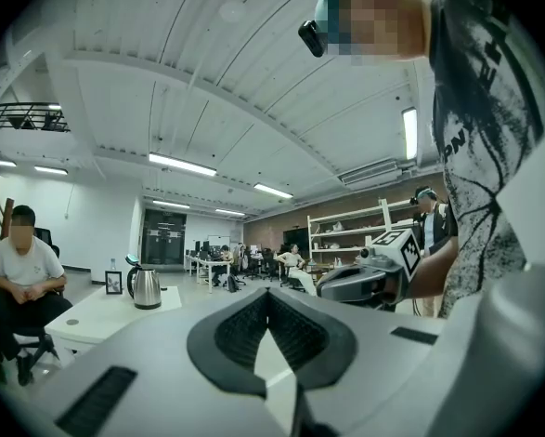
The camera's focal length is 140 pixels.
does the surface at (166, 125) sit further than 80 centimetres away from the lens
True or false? True
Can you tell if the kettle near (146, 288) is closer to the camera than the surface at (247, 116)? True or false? True
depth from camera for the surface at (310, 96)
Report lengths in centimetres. Around 145.3 centimetres
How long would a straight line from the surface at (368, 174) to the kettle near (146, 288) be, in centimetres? Around 398.1 centimetres
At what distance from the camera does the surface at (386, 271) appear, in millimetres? Around 173 millimetres
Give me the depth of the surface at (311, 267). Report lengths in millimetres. Around 3680 millimetres
